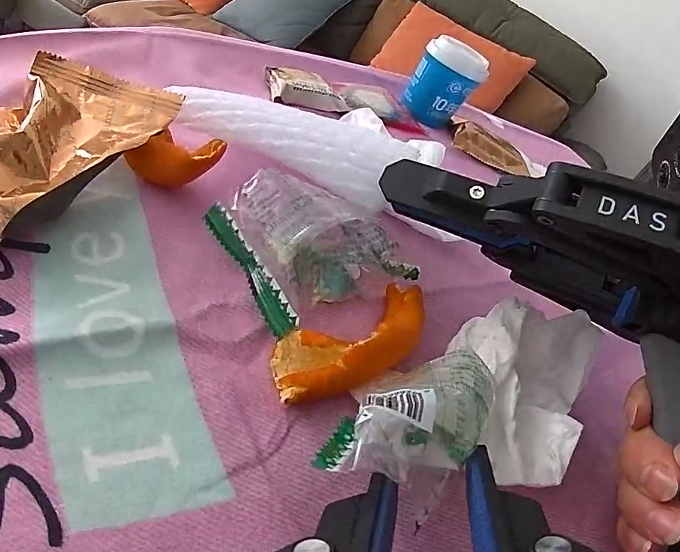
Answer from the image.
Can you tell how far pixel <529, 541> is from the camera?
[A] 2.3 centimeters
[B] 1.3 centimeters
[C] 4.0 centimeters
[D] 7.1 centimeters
[D] 7.1 centimeters
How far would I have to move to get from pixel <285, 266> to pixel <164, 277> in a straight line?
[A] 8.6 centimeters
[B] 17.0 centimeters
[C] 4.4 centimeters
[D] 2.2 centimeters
[C] 4.4 centimeters
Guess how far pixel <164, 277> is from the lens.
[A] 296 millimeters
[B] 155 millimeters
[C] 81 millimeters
[B] 155 millimeters
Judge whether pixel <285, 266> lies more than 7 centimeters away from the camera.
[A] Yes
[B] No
[A] Yes
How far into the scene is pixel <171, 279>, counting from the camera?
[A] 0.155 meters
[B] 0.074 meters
[A] 0.155 meters
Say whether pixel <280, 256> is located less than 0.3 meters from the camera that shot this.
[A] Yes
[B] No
[A] Yes
